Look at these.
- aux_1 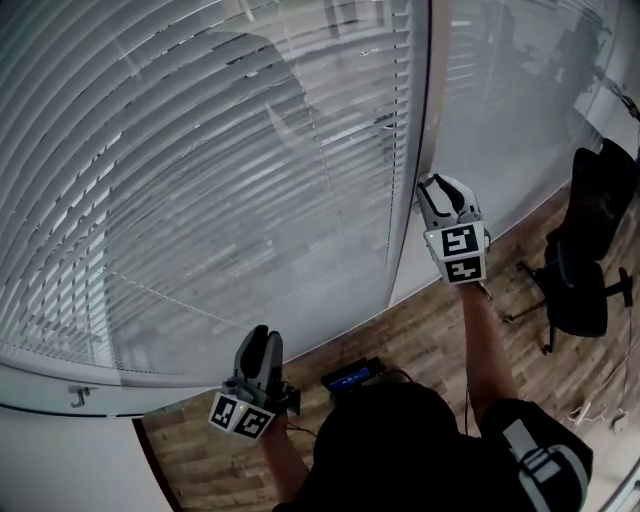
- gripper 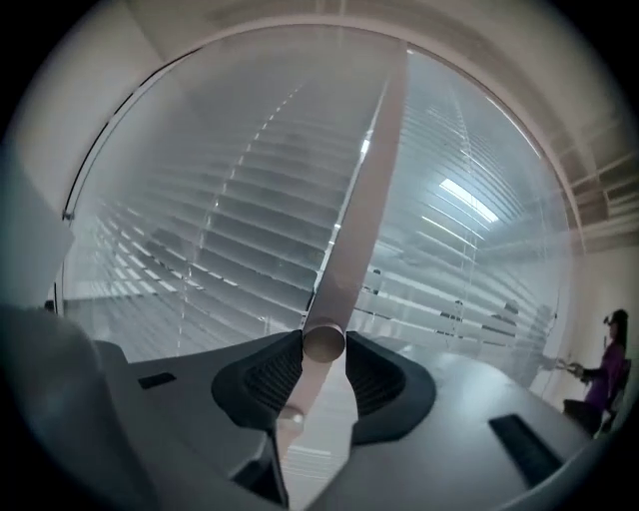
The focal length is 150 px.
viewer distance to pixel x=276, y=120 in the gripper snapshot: 19 cm
